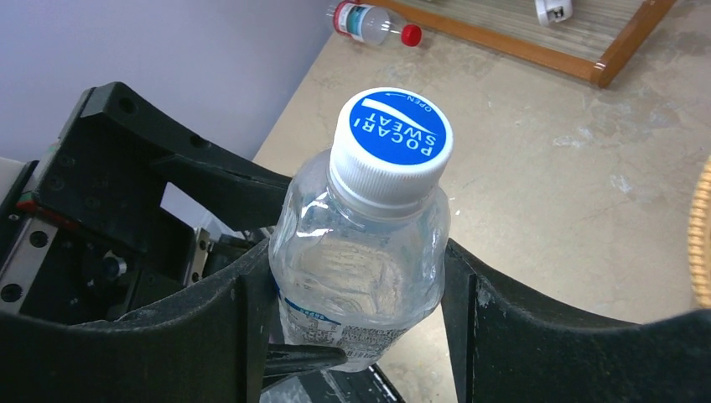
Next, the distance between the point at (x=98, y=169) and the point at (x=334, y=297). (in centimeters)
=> 11.8
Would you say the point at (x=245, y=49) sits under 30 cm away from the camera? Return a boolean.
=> False
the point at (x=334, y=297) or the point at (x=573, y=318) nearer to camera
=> point at (x=573, y=318)
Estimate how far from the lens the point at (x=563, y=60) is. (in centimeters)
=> 42.8
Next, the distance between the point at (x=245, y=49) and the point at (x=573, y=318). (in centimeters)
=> 77.1
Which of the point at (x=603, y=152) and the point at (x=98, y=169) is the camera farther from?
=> point at (x=603, y=152)
